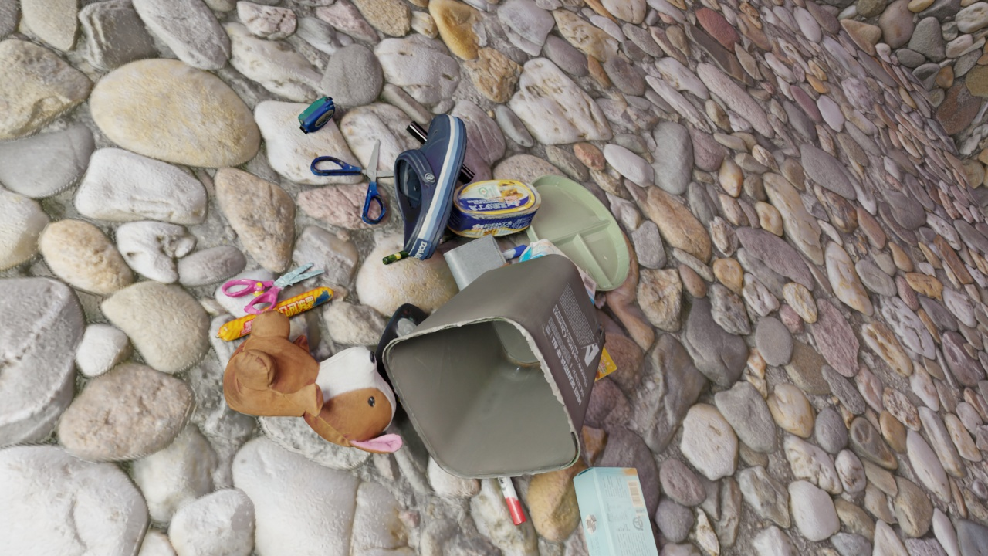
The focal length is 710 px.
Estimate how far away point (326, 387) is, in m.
0.709
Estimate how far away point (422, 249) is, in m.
1.024
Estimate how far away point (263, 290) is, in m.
0.844
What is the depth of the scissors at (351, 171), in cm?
102.6
